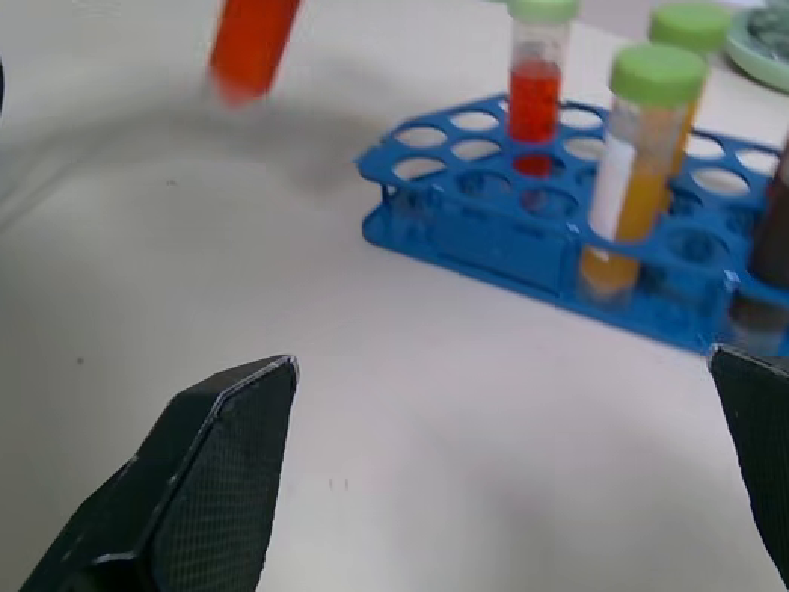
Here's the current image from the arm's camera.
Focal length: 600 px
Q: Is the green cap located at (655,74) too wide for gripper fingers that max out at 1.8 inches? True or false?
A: false
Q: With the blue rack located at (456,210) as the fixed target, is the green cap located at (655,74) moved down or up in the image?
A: down
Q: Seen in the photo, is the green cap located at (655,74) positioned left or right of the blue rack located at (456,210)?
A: right
